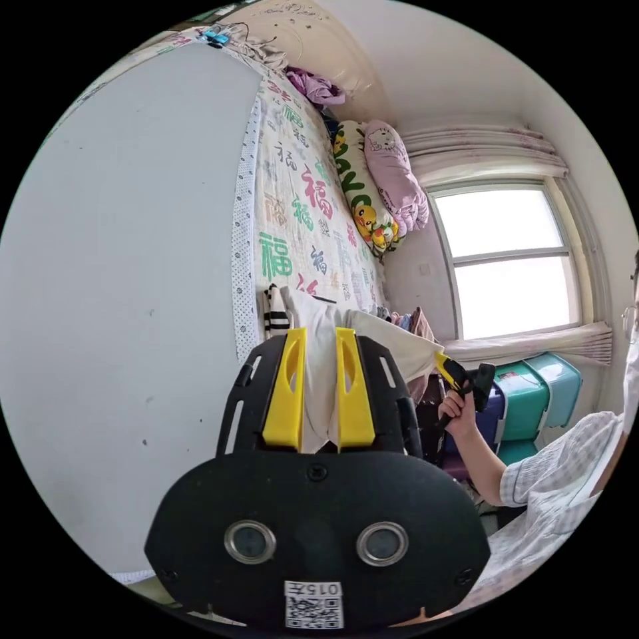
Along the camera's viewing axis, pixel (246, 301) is 0.266 metres out.
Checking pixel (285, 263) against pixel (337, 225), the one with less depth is pixel (285, 263).
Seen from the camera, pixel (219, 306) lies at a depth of 0.220 metres.
